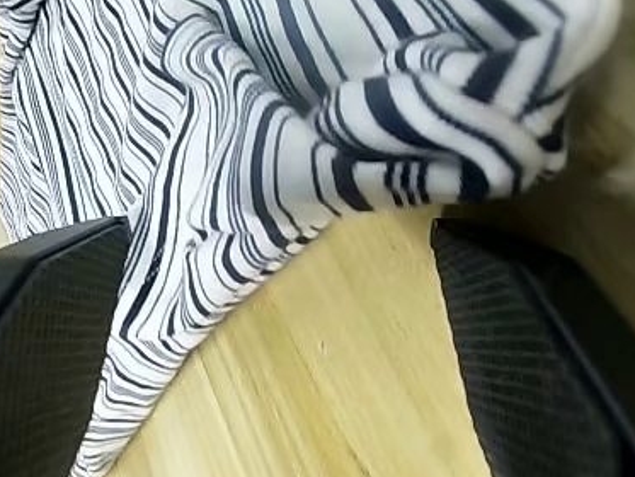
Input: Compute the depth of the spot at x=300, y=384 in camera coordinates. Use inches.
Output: It's about 5.3 in away.
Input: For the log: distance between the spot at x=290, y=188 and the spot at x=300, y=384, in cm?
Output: approx 6.1 cm
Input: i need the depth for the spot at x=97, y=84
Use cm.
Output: About 19.3 cm from the camera.
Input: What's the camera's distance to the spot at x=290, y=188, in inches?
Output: That's 3.7 in.
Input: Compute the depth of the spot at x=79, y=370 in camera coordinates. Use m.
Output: Around 0.079 m.
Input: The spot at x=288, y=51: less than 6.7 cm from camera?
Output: No.
